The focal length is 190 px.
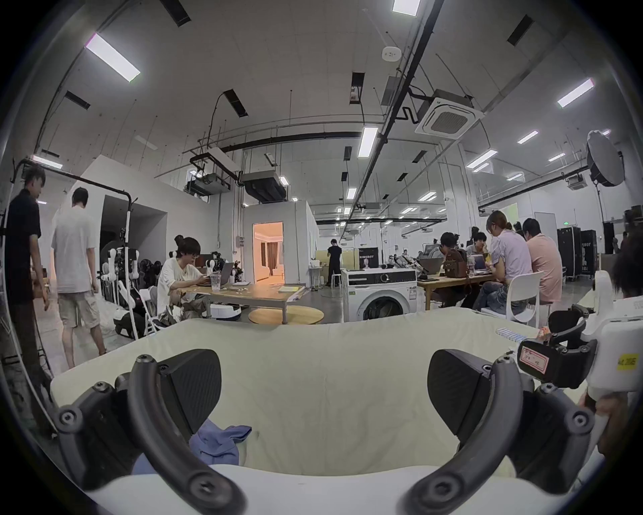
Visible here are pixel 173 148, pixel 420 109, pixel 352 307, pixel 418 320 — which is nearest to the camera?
pixel 418 320

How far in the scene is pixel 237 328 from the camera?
1019mm

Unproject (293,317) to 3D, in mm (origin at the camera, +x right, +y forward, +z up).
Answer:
(-273, 1796, -581)

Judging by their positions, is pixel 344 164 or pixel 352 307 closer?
pixel 352 307

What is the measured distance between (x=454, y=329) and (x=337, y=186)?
8.757 meters

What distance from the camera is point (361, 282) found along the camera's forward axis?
1455 mm

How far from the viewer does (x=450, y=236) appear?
6.619ft

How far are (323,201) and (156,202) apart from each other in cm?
675.5

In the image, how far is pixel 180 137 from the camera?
4330mm

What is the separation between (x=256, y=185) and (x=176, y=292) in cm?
460.4

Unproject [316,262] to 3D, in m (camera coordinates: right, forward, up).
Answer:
(-0.174, 6.890, -0.149)

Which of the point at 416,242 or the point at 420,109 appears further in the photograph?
the point at 416,242

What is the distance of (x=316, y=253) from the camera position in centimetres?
752.2

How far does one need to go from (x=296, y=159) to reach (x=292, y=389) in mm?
7845

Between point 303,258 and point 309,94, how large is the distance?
5.020 meters

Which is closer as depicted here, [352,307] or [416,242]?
[352,307]

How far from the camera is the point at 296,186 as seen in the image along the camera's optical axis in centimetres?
840.8

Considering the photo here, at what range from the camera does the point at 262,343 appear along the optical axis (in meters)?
0.824

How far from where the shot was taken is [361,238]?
8.137m

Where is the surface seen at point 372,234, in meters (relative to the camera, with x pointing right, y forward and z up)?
(2.215, 8.159, 1.056)

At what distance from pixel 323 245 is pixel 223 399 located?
8012 millimetres

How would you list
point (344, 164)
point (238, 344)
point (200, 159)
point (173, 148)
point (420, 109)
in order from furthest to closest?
1. point (344, 164)
2. point (173, 148)
3. point (200, 159)
4. point (420, 109)
5. point (238, 344)

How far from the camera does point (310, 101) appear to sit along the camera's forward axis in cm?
398.7
